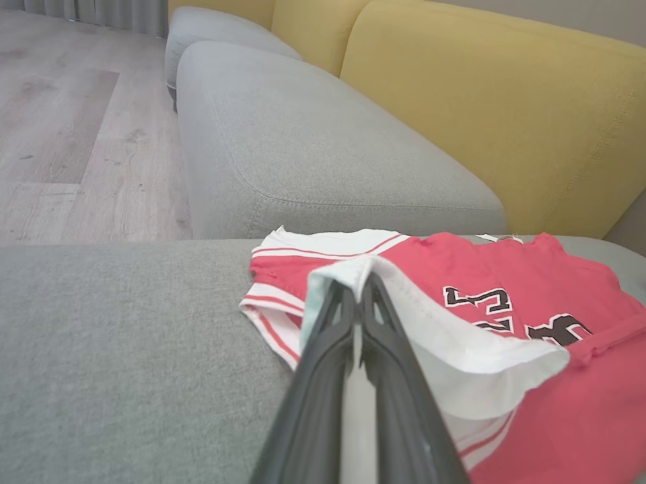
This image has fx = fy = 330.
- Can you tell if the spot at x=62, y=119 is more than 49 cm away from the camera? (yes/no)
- Yes
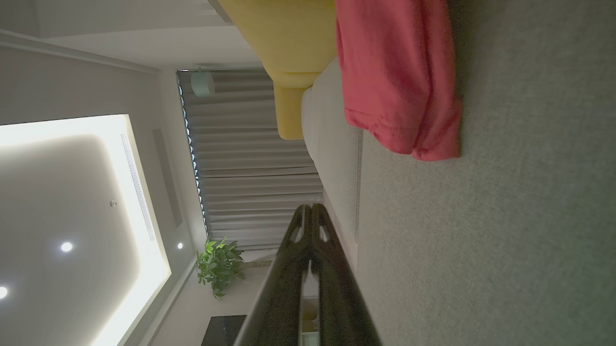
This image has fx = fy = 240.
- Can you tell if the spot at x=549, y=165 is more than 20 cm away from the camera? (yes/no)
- No
